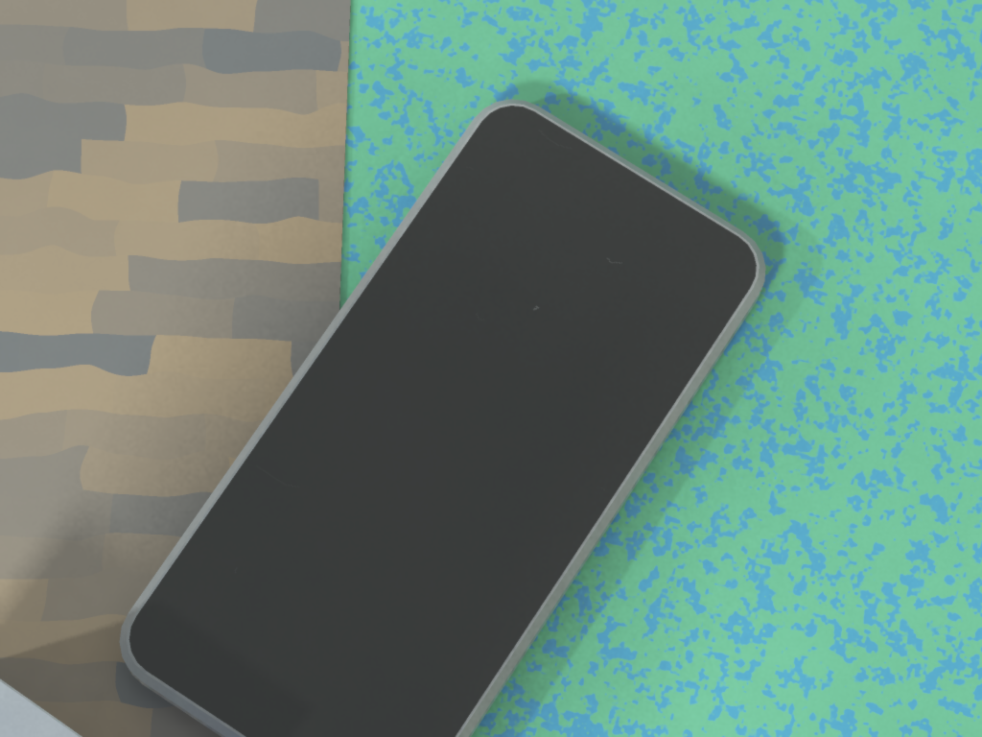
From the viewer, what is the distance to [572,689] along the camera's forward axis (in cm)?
56.4

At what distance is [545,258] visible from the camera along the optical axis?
579mm

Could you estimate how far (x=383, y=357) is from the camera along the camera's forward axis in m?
0.57

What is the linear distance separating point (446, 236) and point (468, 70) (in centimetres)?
4.1

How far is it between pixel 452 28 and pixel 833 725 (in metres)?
0.17

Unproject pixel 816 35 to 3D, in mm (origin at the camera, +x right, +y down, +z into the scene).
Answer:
(68, -70, 603)

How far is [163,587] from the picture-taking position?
55.9cm

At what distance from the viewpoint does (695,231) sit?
58.1 cm

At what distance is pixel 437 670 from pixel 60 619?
0.248 feet

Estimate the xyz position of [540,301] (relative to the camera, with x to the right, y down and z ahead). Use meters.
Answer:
(0.010, -0.013, 0.576)

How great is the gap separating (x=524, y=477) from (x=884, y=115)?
0.362 ft

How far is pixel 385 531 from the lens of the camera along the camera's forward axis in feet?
1.85

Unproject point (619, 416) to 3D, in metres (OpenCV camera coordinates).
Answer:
(0.026, 0.010, 0.570)

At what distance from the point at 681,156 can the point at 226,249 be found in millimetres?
96

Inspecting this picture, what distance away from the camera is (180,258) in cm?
58.6

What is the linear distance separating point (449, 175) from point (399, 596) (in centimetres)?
8.7

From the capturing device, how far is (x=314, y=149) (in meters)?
0.59

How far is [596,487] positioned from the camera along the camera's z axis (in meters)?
0.57
